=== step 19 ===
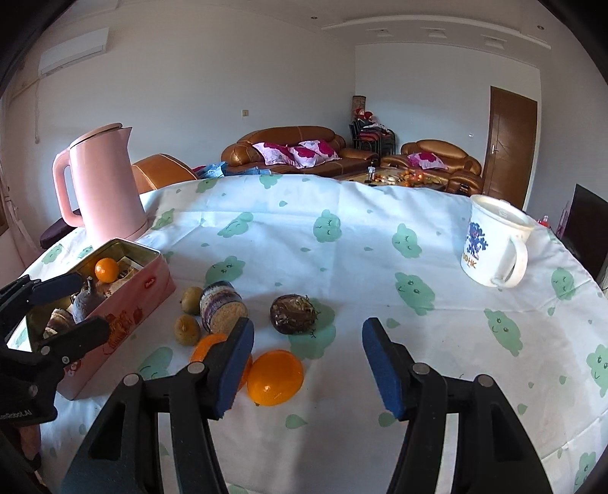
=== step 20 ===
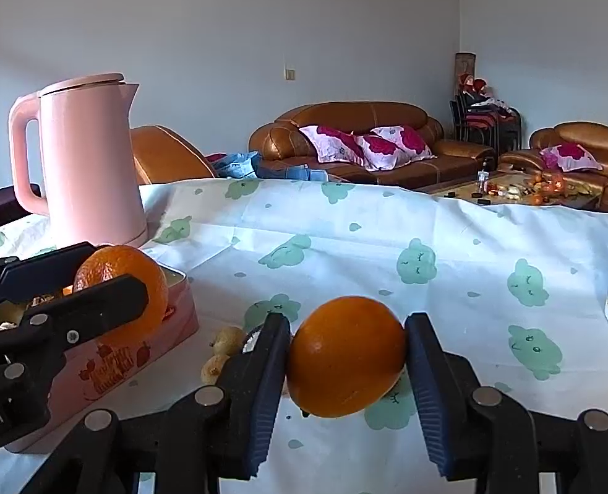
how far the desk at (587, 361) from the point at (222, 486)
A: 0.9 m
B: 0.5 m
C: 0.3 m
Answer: C: 0.3 m
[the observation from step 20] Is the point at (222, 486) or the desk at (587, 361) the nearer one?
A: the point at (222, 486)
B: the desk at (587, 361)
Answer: A: the point at (222, 486)
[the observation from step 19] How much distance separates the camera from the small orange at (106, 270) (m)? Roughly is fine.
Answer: 0.2 m
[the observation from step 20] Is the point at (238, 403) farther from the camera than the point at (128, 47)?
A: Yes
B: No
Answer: B: No
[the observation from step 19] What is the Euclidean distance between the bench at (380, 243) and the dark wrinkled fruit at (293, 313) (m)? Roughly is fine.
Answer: 0.2 m
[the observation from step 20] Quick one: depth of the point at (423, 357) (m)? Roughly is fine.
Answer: 0.1 m
